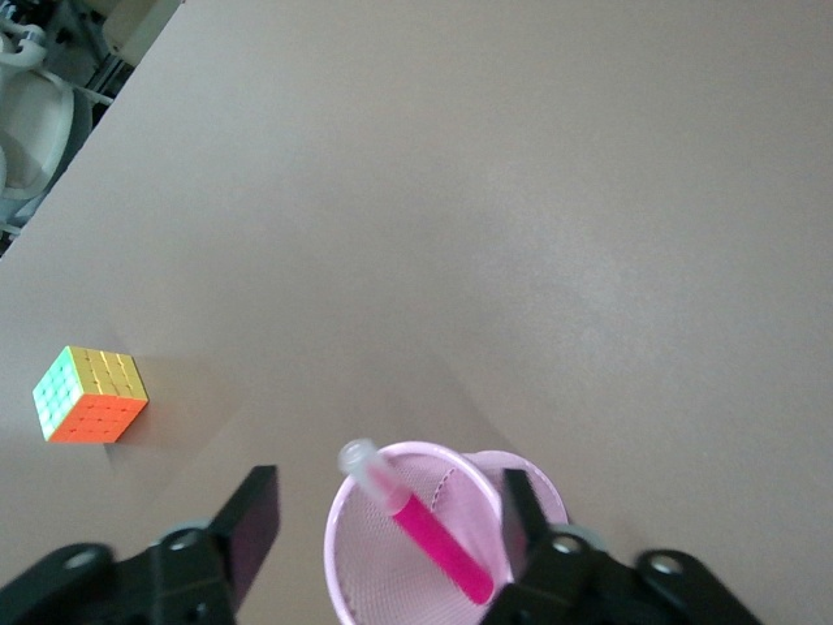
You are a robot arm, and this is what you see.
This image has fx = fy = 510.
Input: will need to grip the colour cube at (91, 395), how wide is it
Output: Approx. 9.6 cm
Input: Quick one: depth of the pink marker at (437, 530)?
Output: Approx. 21.4 cm
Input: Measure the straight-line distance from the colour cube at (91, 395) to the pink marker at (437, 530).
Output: Approx. 34.7 cm
